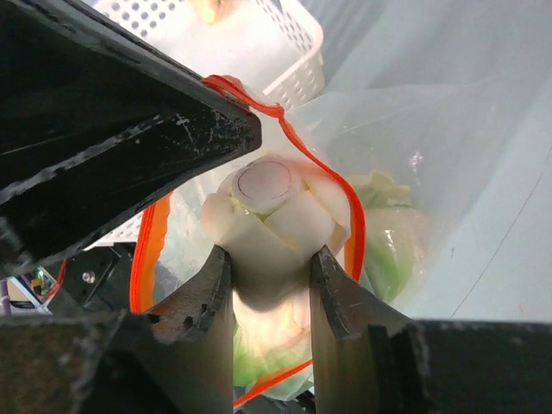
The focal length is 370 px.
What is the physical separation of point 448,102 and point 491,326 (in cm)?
36.3

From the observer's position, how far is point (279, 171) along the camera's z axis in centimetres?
12.7

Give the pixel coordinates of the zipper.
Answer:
(354, 224)

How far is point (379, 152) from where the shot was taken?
0.361 meters

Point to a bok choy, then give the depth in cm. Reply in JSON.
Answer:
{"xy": [272, 216], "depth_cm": 12.2}

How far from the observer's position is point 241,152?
0.413 ft

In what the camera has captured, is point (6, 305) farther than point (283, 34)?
Yes

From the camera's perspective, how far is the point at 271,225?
0.122 meters

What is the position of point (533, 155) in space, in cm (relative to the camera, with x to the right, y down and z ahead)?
(22.7, -4.5, 32.2)

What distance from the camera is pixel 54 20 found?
3.05 inches

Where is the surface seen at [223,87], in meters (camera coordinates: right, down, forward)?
(-0.017, -0.038, 0.119)

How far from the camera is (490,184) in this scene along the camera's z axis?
32.9 centimetres

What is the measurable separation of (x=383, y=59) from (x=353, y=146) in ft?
0.305

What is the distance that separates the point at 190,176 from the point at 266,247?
0.034 meters

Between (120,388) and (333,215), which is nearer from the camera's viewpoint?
(120,388)

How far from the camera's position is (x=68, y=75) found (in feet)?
0.278

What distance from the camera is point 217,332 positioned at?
70 mm

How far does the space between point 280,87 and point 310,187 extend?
21.3 cm

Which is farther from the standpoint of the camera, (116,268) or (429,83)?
(116,268)
